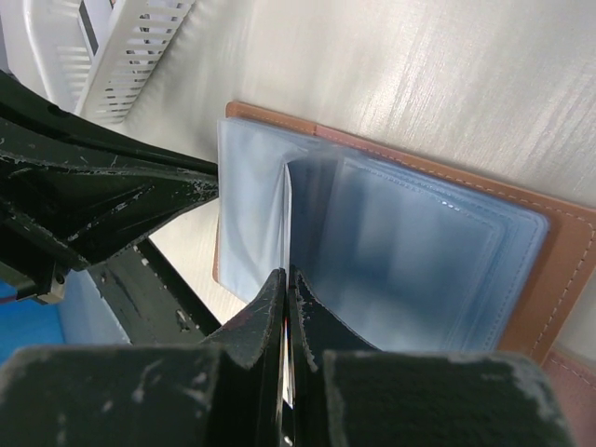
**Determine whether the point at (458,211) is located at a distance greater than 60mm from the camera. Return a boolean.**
True

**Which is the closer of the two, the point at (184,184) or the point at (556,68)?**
The point at (556,68)

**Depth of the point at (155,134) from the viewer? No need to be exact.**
Approximately 247mm

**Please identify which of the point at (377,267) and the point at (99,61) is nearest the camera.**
The point at (377,267)

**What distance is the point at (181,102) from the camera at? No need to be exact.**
Approximately 215mm

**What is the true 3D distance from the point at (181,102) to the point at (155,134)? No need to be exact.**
Approximately 43mm

